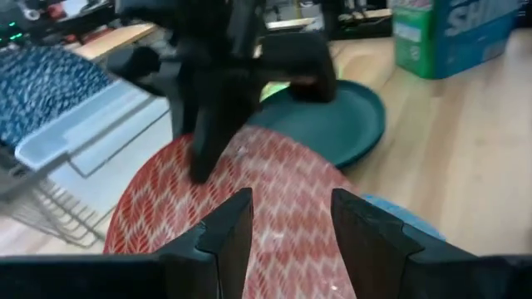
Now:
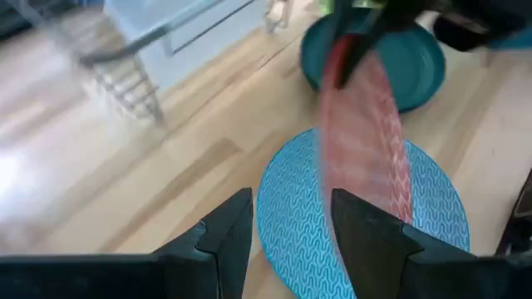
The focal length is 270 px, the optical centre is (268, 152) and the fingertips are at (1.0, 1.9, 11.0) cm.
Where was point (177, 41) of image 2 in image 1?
[88, 165]
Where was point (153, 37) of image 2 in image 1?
[55, 164]
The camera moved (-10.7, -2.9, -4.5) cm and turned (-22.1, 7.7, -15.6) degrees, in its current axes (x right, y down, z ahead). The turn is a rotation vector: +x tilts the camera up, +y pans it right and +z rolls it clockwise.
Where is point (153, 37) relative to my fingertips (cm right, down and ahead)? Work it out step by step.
Same point in image 1: (55, 164)
Lens distortion: small
Corrected for the turn = (55, 164) rotated by (22.1, -7.7, 15.6) degrees = (-20, -30)
Parallax in x = -20 - 153 = -173 px
Pixels from centre = -20 - 268 = -288 px
Depth = (focal length * move right - pixels from centre * move ahead) / parallax = (270 * (-10.7) - (-288) * (-4.5)) / (-173) = (-2889 - 1296) / (-173) = -4185 / (-173) = 24.2 cm
Right of the camera = (x - centre x) * depth / focal length = (153 - 268) * 24.2 / 270 = -10.3 cm
Down from the camera = (y - centre y) * depth / focal length = (37 - 152) * 24.2 / 270 = -10.3 cm
Offset = (right, down, depth) - fingertips = (-10.3, -10.3, 24.2) - (1.0, 1.9, 11.0) = (-11.3, -12.2, 13.2) cm
Is that point where the fingertips would close? no
